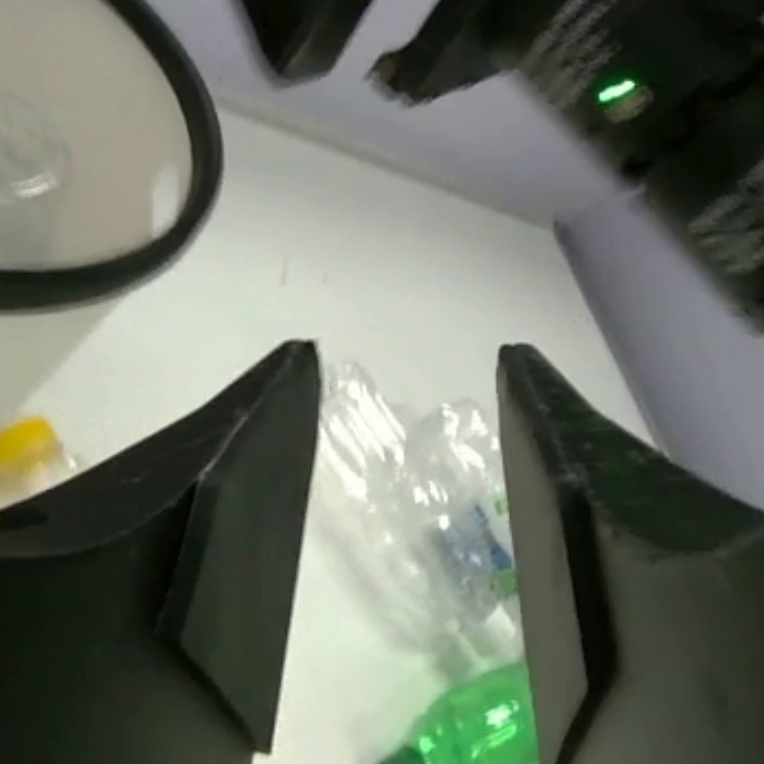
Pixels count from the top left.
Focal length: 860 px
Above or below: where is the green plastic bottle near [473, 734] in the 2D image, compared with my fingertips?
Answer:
Below.
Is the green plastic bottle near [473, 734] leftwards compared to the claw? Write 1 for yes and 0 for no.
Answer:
0
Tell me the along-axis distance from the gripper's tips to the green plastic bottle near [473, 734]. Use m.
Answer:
0.017 m forward.
